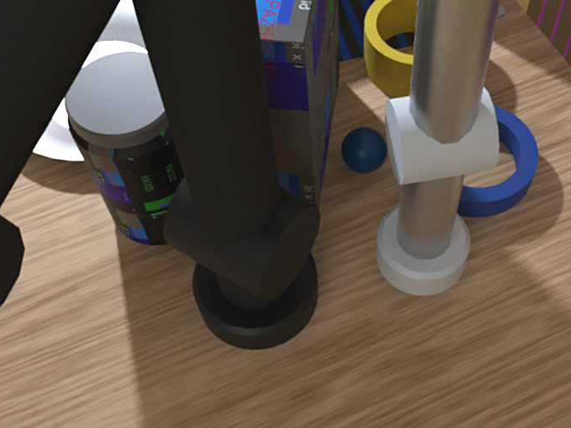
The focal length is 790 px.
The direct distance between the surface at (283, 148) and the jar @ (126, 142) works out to 11.4 centimeters.
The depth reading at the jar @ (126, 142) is 54.2 centimeters.
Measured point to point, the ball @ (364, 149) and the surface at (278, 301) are 15.2 centimeters apart.
